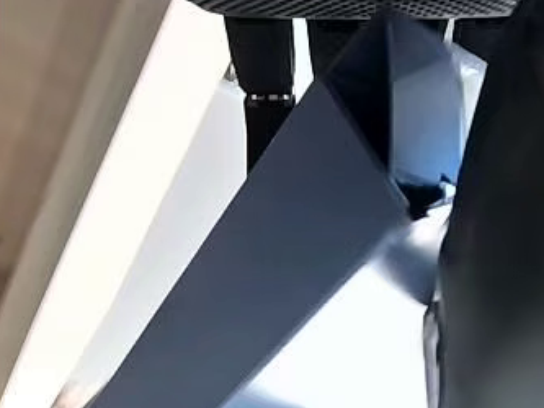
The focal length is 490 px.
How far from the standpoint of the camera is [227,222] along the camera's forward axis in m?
0.110

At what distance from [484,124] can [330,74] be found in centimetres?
3.3

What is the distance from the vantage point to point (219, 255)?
0.115 m

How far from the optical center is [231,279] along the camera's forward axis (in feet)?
0.372

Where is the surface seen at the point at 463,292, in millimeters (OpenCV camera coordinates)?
(25, 12, 63)

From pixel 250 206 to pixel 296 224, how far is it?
0.014 metres

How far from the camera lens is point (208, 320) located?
0.121 metres

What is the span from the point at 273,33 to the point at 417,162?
65 mm

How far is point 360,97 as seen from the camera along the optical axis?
7.9 cm

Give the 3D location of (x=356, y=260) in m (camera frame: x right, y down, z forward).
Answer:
(0.014, 0.009, 0.081)

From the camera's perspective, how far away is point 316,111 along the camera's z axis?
0.084 metres

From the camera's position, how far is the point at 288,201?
93mm

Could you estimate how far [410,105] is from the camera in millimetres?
75

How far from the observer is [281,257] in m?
0.098

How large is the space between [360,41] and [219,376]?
85mm

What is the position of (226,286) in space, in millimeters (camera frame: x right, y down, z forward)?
(-10, 18, 115)

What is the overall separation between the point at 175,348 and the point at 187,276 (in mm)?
21
